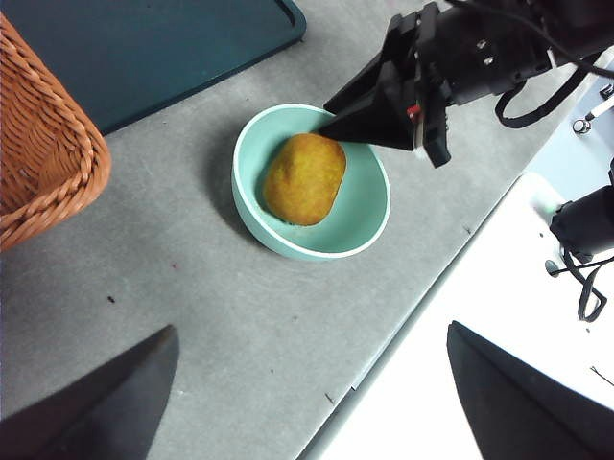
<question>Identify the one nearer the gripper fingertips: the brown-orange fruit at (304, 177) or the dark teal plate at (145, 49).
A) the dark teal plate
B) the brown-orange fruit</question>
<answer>B</answer>
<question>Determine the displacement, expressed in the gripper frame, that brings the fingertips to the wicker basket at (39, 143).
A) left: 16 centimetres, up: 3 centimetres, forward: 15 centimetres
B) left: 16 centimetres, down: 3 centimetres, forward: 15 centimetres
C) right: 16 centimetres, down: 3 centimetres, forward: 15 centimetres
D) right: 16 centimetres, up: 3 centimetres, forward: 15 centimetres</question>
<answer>A</answer>
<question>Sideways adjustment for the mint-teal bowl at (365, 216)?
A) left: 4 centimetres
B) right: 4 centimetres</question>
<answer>B</answer>
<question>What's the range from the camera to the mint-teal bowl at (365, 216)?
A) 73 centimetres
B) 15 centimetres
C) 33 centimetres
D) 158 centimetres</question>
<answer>C</answer>
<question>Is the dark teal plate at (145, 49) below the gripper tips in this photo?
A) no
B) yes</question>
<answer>A</answer>
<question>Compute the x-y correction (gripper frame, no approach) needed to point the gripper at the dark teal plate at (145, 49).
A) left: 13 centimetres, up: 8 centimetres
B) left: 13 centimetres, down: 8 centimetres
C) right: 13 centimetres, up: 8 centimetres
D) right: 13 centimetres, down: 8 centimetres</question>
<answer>A</answer>
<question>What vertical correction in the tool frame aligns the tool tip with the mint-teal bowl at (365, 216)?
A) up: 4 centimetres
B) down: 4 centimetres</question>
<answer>B</answer>
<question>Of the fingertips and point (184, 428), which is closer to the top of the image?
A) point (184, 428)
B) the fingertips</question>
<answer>B</answer>
